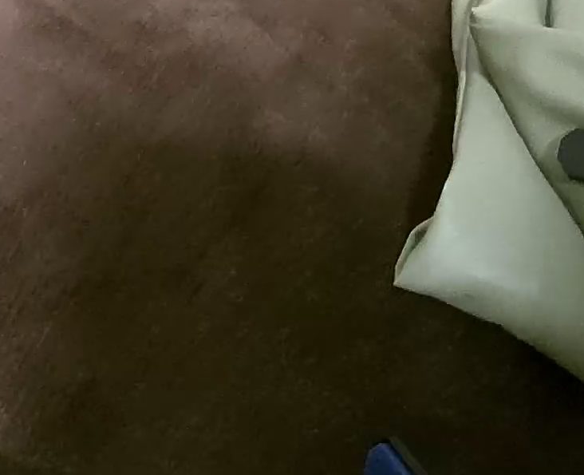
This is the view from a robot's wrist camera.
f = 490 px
**Question:** distance camera the surface at 5,140
**Answer:** 0.131 m

**Question:** Tell me if the surface at 424,108 is beyond 0.09 m from the camera. Answer yes or no.
**Answer:** yes

**Question:** Depth of the surface at 469,138 from the viewer?
**Answer:** 0.166 m

**Question:** Okay, the surface at 276,180 versus the surface at 183,409: which one's closer to the camera?
**Answer:** the surface at 183,409

**Question:** From the camera, how far is the surface at 441,350?
**Answer:** 0.144 m

**Question:** Give me the direct distance from the surface at 441,350 to the surface at 5,140.
**Answer:** 0.149 m

**Question:** What's the depth to the surface at 550,380?
**Answer:** 0.158 m

